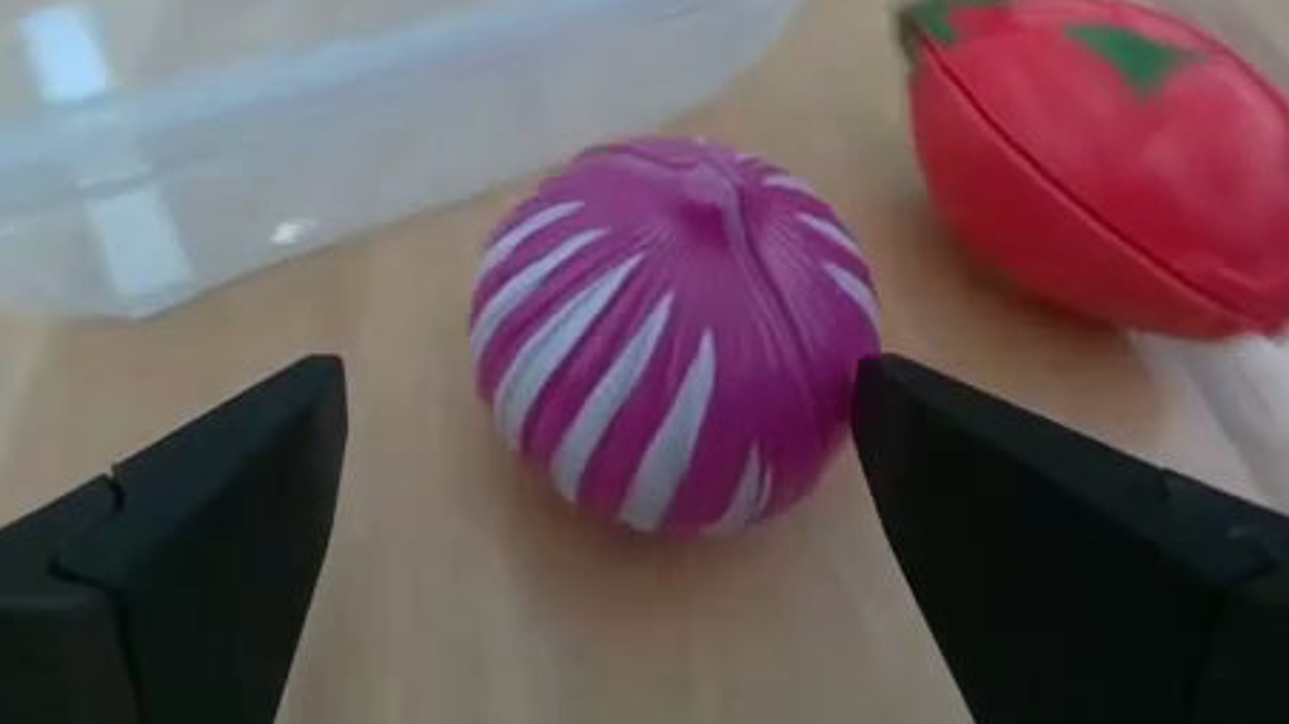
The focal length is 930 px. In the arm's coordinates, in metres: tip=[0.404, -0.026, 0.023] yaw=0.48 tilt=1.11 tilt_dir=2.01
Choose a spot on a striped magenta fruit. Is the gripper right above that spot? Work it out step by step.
Striped magenta fruit: at (671, 303)
Spot straight below the gripper: (608, 404)
Offset right in the image ≈ 0.006 m
Offset up in the image ≈ 0.008 m
Image right, in the arm's axes = (cos(yaw), sin(yaw)) = (cos(0.48), sin(0.48)) = (0.887, 0.462)
Image up, in the arm's axes = (-sin(yaw), cos(yaw)) = (-0.462, 0.887)
Move = offset right × image right + offset up × image up = 0.006 × (0.887, 0.462) + 0.008 × (-0.462, 0.887) = (0.002, 0.010) m
Target = tip + move = (0.404, -0.026) + (0.002, 0.010) = (0.406, -0.016) m
Length of the move = √(0.002² + 0.010²) = 0.010 m
Lined up (within 0.02 m)? 0.010 < 0.02, so yes
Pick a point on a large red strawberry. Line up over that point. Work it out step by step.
Large red strawberry: at (1122, 166)
Spot straight below the gripper: (608, 404)
Offset right in the image ≈ 0.075 m
Offset up in the image ≈ 0.038 m
Image right, in the arm's axes = (cos(yaw), sin(yaw)) = (cos(0.48), sin(0.48)) = (0.887, 0.462)
Image up, in the arm's axes = (-sin(yaw), cos(yaw)) = (-0.462, 0.887)
Move = offset right × image right + offset up × image up = 0.075 × (0.887, 0.462) + 0.038 × (-0.462, 0.887) = (0.049, 0.068) m
Target = tip + move = (0.404, -0.026) + (0.049, 0.068) = (0.453, 0.042) m
Length of the move = √(0.049² + 0.068²) = 0.084 m
Lined up before the move (within 0.02 m)? 0.084 ≥ 0.02, so no
